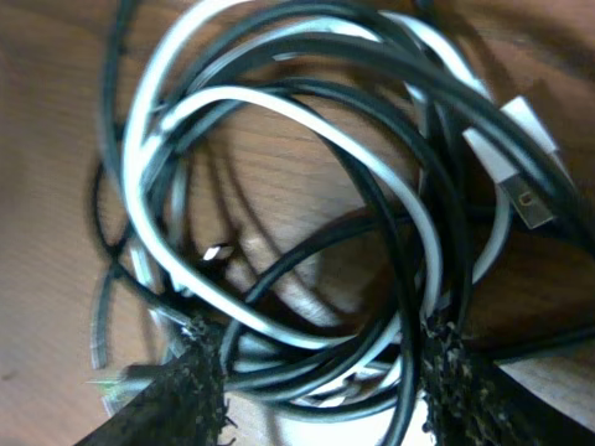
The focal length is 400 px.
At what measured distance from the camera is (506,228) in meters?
0.092

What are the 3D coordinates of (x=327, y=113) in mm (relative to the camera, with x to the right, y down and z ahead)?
(9, -31, 113)

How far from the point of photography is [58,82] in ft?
0.549

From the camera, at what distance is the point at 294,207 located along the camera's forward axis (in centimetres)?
12.2

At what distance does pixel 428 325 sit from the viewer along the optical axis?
0.310ft

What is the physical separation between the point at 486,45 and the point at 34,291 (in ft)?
0.686

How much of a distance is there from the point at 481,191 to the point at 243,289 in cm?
7.9

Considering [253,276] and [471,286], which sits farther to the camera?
[253,276]

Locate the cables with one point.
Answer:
(308, 118)

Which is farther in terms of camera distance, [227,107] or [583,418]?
[227,107]

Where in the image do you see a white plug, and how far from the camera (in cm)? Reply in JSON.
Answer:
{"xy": [491, 154], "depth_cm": 8.7}

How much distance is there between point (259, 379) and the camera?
0.387 feet

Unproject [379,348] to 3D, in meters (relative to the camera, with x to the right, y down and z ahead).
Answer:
(0.022, 0.033, 0.104)

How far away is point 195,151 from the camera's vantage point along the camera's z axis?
0.452 ft

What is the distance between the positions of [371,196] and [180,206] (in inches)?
2.88

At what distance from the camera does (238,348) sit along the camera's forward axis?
12.5 centimetres

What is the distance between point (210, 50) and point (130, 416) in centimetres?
9.8

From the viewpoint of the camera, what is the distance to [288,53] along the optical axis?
10.3 centimetres

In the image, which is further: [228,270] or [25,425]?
[25,425]
